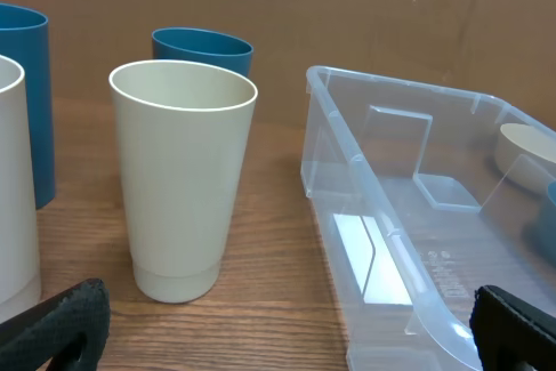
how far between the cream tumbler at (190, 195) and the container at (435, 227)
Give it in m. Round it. 0.32 m
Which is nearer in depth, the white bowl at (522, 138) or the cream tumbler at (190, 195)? the cream tumbler
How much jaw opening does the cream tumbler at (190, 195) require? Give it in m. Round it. 0.07 m
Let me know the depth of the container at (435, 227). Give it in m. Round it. 0.44 m
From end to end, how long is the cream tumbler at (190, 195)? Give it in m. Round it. 0.18 m
